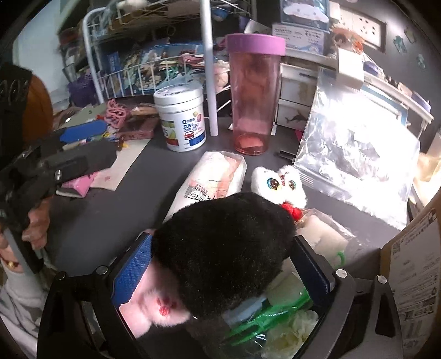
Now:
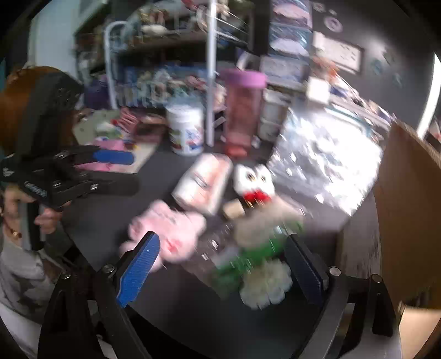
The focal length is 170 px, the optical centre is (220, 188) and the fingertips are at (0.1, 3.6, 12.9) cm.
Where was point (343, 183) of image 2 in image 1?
[384, 183]
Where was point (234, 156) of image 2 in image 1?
[247, 149]
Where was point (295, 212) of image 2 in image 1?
[336, 237]
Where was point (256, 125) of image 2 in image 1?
[272, 107]
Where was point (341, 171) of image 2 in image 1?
[381, 167]
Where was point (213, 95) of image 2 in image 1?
[213, 72]
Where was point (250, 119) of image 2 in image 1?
[265, 100]
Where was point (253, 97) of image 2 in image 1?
[268, 70]
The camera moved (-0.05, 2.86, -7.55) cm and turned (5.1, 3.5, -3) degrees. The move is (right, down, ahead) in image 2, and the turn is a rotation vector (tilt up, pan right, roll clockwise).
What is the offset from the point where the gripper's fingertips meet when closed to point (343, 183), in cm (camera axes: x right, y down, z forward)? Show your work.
In image 1: (384, 183)
Lens distortion: too large to triangulate
Depth ≈ 25.2 cm
Right of the camera ≈ 22.8 cm
Down from the camera ≈ -1.0 cm
Offset = (right, down, depth) - fingertips = (22.8, -1.0, 25.2) - (0.1, 3.6, 12.9) = (22.7, -4.6, 12.3) cm
Between the fingers? no
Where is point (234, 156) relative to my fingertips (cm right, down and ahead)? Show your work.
In image 1: (247, 149)
Lens distortion: small
With the camera's turn undone = (247, 149) rotated by (-5.1, -3.5, 3) degrees = (238, 166)
Shift in y = 166 - 156 = 10 px
Pixels from centre = 166 - 188 = -22 px
Depth = (focal length * move down - pixels from centre * move ahead) / shift = (170 * 2.86 - (-22) * (-7.55)) / 10 = (486.2 - 166.1) / 10 = 320.1 / 10 = 32.0 cm
Right of the camera ≈ 2.9 cm
Down from the camera ≈ -6.1 cm
Offset = (right, down, depth) - fingertips = (2.9, -6.1, 32.0) - (0.1, 3.6, 12.9) = (2.8, -9.7, 19.1) cm
Between the fingers? no
